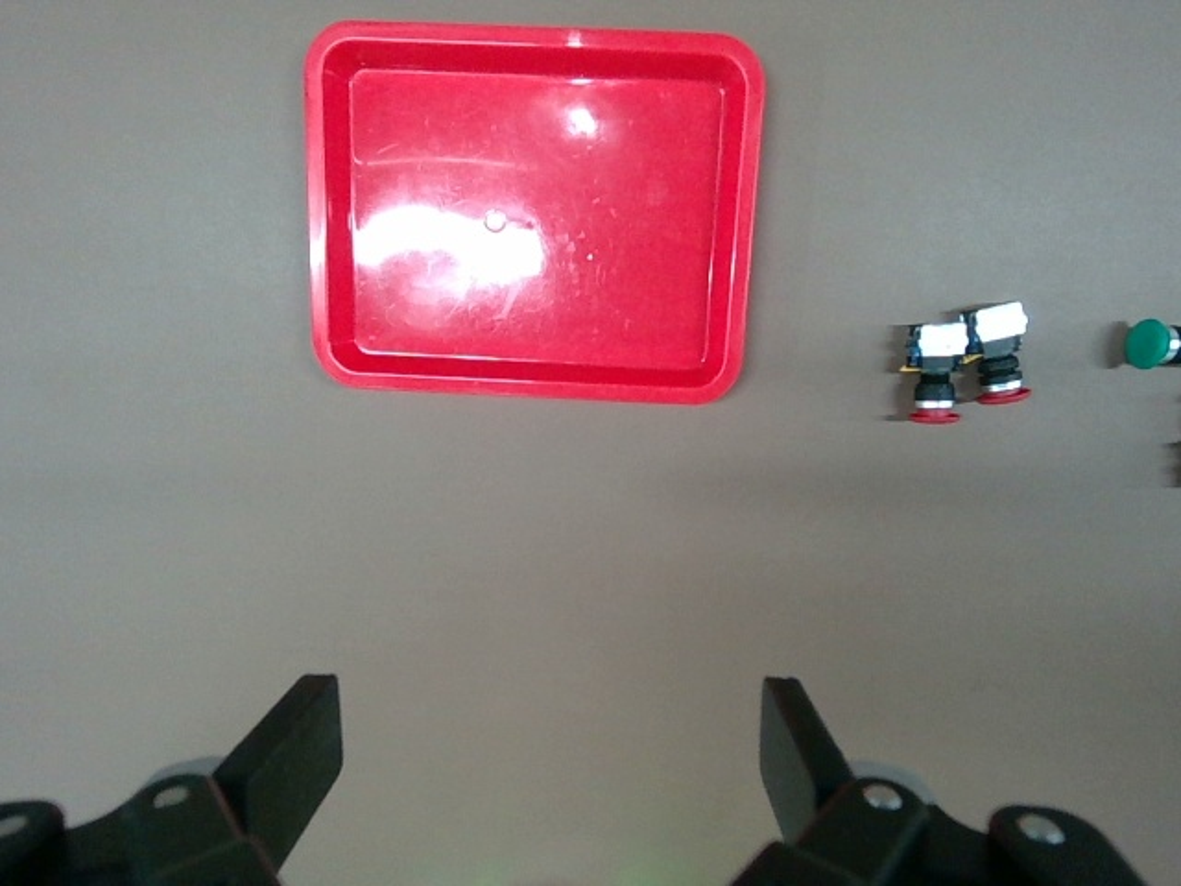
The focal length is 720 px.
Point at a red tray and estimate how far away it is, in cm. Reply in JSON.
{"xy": [537, 379], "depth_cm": 56.7}
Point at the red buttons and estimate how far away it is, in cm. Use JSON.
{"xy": [940, 366], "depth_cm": 54.6}
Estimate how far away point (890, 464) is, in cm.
59.4
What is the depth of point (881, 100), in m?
0.534
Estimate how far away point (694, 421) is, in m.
0.591
